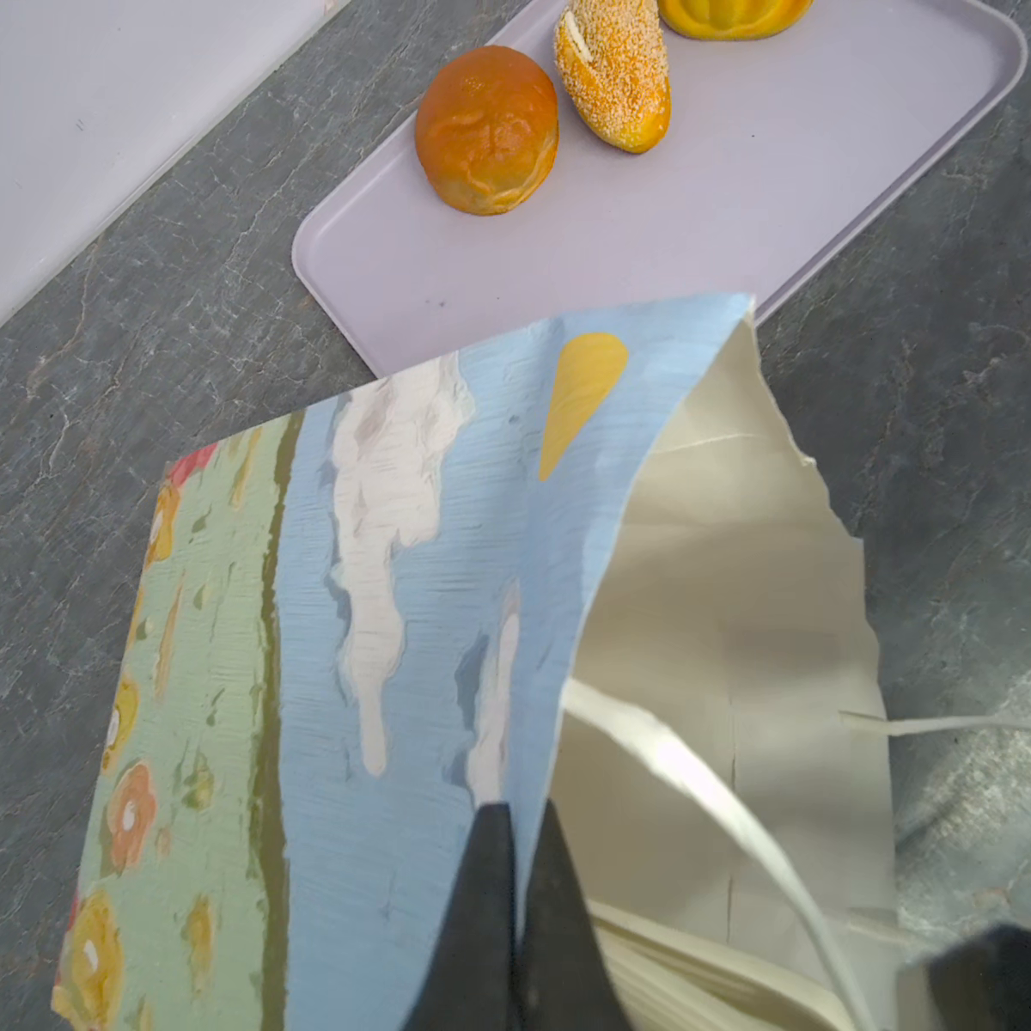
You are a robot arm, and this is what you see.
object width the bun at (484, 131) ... 9 cm
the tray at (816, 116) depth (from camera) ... 34 cm
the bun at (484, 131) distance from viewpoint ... 34 cm
